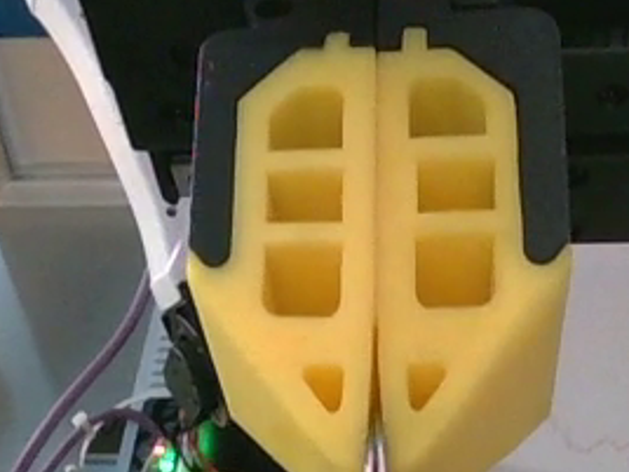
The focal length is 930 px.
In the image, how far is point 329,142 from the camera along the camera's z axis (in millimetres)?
134

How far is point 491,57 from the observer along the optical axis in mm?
129

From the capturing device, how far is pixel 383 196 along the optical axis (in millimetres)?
122

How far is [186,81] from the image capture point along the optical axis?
0.164 metres

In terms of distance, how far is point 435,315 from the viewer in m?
0.115

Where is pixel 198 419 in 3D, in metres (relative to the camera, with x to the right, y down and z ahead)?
(-0.059, 0.094, 0.472)

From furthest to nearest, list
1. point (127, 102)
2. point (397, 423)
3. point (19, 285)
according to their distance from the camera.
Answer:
1. point (19, 285)
2. point (127, 102)
3. point (397, 423)

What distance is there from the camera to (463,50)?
13.0 centimetres

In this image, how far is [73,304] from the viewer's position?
2.223ft

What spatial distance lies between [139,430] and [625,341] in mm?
330

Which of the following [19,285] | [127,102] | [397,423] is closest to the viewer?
[397,423]

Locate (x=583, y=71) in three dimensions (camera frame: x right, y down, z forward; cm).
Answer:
(4.7, -2.8, 15.9)

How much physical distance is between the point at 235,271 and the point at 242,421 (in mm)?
23

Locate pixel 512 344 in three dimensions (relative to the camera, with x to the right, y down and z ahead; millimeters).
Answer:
(24, 13, 113)

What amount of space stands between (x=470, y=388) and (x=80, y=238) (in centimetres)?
66.0

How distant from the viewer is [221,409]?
465mm

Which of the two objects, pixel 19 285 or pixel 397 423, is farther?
pixel 19 285

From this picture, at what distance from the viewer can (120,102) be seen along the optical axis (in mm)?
169

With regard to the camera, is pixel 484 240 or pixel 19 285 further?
pixel 19 285

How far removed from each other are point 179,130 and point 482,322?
81 millimetres

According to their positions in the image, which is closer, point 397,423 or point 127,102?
point 397,423

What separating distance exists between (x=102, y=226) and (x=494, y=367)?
2.192 feet

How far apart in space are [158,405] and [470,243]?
20.08 inches
